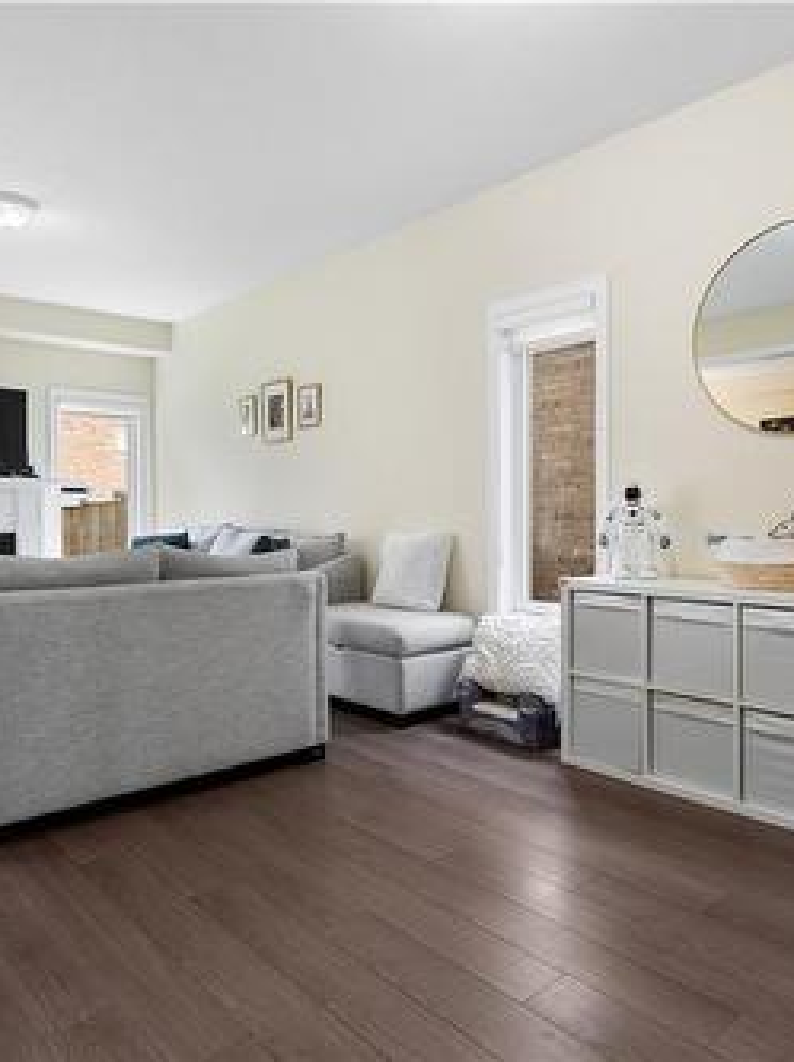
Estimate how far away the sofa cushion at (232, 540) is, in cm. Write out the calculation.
Edges: (209, 553), (263, 532)
Physical size ≈ 41.9 cm
Apparent size = √((263 − 209)² + (553 − 532)²) = 58 px
Focal length ≈ 760 px
Depth = focal length × physical size ÷ apparent size = 760 × 41.9 ÷ 58 = 549.0 cm
